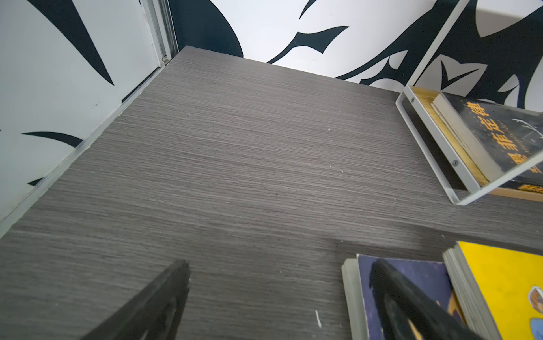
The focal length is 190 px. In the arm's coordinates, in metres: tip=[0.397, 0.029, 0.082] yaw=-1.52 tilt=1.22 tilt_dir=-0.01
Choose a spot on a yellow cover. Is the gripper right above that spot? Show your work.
Yellow cover: pixel (498, 279)
Where the gripper would land: (263, 300)
Offset right in the picture ≈ 0.184 m
Offset up in the picture ≈ 0.011 m
Picture right, in the arm's axes = (cos(yaw), sin(yaw)) = (cos(-1.52), sin(-1.52)) = (0.051, -0.999)
Picture up, in the arm's axes = (-sin(yaw), cos(yaw)) = (0.999, 0.051)
Move = offset right × picture right + offset up × picture up = 0.184 × (0.051, -0.999) + 0.011 × (0.999, 0.051) = (0.020, -0.183) m
Target = tip + move = (0.397, 0.029) + (0.020, -0.183) = (0.417, -0.154) m
Length of the move = √(0.020² + (-0.183)²) = 0.184 m
Lined up (within 0.02 m)? 0.184 ≥ 0.02, so no
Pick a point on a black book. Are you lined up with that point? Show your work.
Black book: pixel (496, 131)
Where the gripper would land: (263, 300)
Offset right in the picture ≈ 0.292 m
Offset up in the picture ≈ 0.166 m
Picture right, in the arm's axes = (cos(yaw), sin(yaw)) = (cos(-1.52), sin(-1.52)) = (0.051, -0.999)
Picture up, in the arm's axes = (-sin(yaw), cos(yaw)) = (0.999, 0.051)
Move = offset right × picture right + offset up × picture up = 0.292 × (0.051, -0.999) + 0.166 × (0.999, 0.051) = (0.181, -0.283) m
Target = tip + move = (0.397, 0.029) + (0.181, -0.283) = (0.578, -0.254) m
Length of the move = √(0.181² + (-0.283)²) = 0.336 m
Lined up (within 0.02 m)? 0.336 ≥ 0.02, so no
